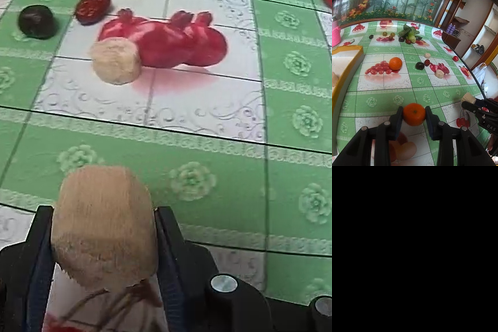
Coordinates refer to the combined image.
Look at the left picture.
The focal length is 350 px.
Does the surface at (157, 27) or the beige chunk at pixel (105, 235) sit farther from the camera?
The surface at (157, 27) is the farther one.
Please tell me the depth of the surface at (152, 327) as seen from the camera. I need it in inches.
Maybe 5.5 in.
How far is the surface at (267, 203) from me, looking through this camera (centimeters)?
Roughly 17.2 cm.
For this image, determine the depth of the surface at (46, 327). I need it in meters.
I'd estimate 0.135 m.
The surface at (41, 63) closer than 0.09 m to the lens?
no
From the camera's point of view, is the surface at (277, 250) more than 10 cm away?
yes
